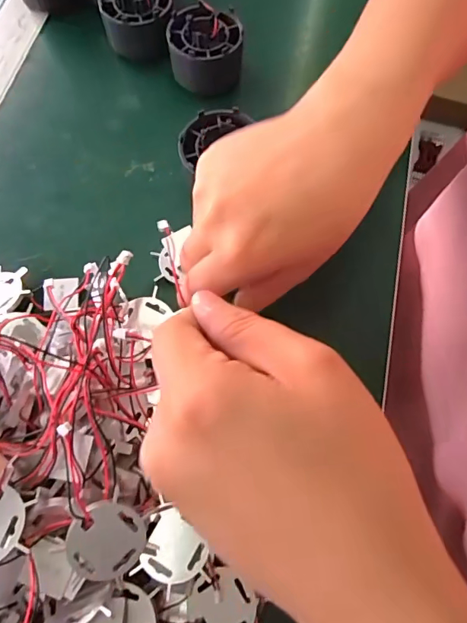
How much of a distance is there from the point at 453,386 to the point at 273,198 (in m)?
0.14

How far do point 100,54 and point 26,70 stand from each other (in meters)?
0.06

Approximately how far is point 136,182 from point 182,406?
217 millimetres

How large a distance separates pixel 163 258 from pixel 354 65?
149 millimetres

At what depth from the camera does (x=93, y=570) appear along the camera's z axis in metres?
0.19

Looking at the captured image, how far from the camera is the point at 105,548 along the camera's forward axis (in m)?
0.19

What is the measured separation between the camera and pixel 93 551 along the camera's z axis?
0.628 ft

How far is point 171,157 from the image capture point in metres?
0.31

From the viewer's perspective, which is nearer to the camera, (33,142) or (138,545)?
(138,545)

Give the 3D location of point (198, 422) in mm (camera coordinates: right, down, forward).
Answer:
(-9, 30, 123)

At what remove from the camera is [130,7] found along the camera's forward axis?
30.3 centimetres

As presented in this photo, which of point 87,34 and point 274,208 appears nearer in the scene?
point 274,208

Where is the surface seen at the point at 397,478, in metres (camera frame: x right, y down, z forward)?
(0.045, 0.046, 0.129)

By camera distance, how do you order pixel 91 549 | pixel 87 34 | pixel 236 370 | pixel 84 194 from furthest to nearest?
pixel 87 34, pixel 84 194, pixel 91 549, pixel 236 370

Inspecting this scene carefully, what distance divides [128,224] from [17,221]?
0.242ft

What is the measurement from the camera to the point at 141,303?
0.788 feet

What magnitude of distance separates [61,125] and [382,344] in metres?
0.27

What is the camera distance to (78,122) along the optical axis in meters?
0.32

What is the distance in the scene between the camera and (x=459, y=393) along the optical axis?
0.23m

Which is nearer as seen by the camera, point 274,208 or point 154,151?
point 274,208

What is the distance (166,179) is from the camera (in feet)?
0.99

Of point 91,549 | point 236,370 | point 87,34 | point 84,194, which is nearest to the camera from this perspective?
point 236,370

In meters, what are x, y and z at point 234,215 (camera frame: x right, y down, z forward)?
(0.000, -0.042, 0.194)
